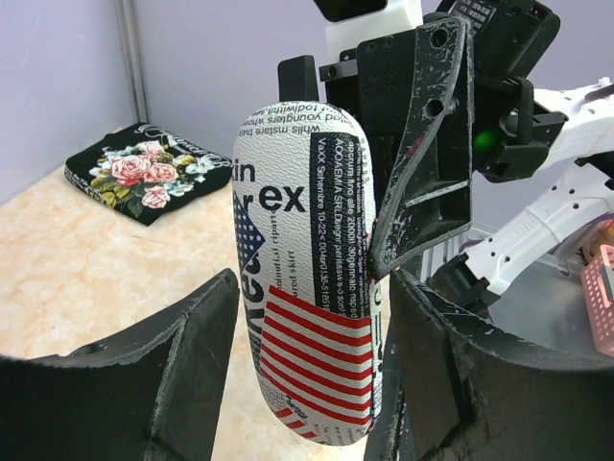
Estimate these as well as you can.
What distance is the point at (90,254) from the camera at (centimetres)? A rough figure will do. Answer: ~61cm
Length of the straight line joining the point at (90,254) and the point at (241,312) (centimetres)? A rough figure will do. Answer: ~27cm
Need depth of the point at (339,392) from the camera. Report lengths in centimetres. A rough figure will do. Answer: ~16cm
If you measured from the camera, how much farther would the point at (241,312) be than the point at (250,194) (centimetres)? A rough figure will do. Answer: ~44cm
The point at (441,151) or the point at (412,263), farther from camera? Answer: the point at (412,263)
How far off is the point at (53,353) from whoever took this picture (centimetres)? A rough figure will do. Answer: ~49cm
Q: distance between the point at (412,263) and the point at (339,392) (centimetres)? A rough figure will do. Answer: ~59cm
